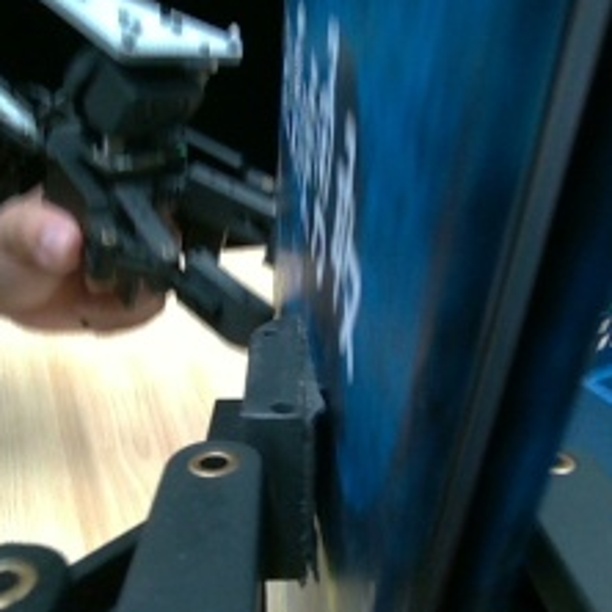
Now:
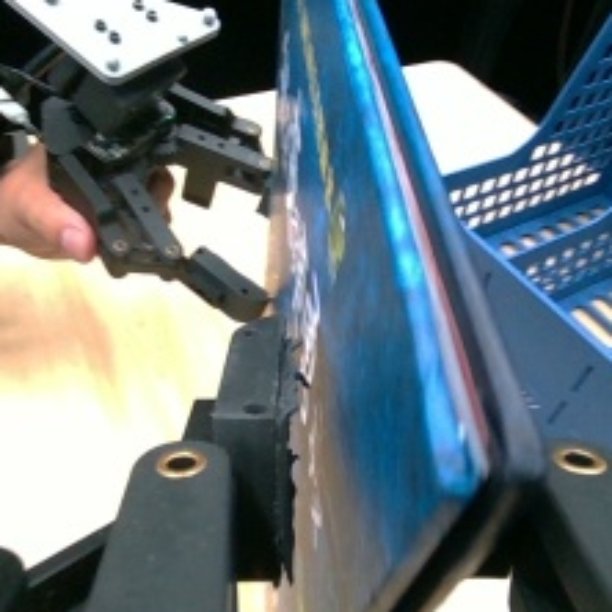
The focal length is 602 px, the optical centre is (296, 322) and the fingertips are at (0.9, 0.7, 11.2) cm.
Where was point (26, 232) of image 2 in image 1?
[8, 262]
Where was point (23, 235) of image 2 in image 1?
[5, 269]
